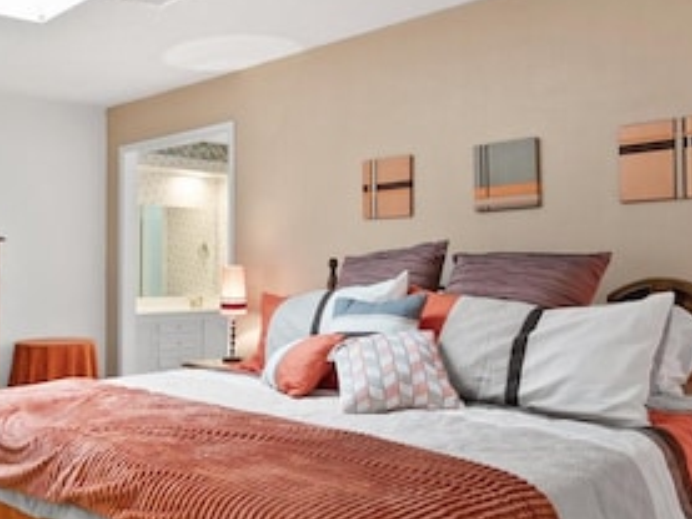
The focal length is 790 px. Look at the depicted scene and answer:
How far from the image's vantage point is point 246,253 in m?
4.89

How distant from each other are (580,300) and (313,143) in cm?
190

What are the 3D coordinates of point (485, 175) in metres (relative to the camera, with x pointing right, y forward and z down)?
(0.62, 3.84, -0.39)

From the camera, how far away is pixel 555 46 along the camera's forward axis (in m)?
3.65

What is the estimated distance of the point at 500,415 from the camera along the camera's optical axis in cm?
269

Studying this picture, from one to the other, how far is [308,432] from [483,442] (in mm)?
487

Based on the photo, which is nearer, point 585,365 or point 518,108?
point 585,365

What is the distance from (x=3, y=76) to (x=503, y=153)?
322cm

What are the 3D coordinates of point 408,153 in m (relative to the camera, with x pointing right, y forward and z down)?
(0.29, 4.12, -0.54)

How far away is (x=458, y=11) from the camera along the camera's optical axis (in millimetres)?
3950

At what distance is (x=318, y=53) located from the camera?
4.54 metres

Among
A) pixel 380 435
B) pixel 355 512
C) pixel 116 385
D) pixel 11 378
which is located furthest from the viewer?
pixel 11 378

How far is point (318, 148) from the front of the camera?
454 cm

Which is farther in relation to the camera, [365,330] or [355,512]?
[365,330]

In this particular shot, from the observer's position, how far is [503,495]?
186cm

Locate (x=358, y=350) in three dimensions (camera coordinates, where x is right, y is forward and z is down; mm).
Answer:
(29, 2850, 320)

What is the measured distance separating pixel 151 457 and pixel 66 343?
11.5 feet

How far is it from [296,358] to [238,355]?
1738mm

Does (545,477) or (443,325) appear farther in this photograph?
(443,325)

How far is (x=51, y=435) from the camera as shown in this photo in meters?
2.24

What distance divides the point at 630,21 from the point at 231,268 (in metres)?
2.47

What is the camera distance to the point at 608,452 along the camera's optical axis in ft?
7.47

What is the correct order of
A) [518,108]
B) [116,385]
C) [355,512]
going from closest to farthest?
[355,512], [116,385], [518,108]
